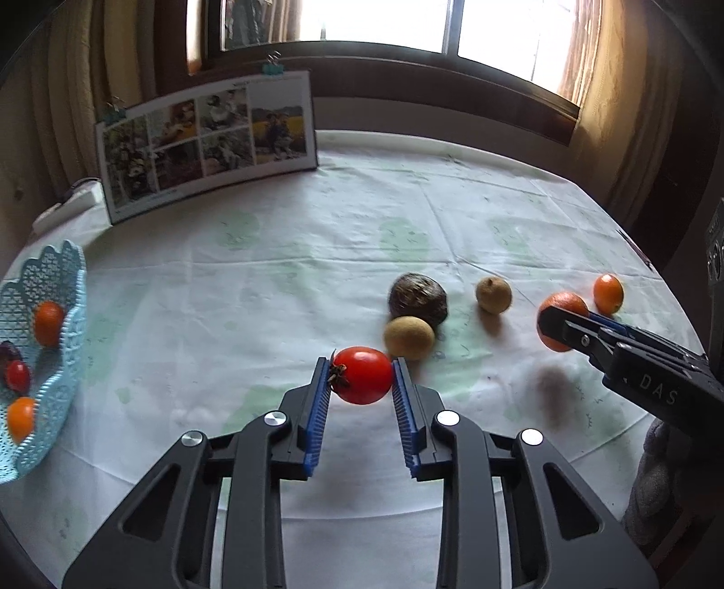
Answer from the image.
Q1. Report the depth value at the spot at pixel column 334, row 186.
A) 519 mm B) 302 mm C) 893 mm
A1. B

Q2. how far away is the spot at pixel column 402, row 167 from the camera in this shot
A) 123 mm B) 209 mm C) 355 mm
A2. C

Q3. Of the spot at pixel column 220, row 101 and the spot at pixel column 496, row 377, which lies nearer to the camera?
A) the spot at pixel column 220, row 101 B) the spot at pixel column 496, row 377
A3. B

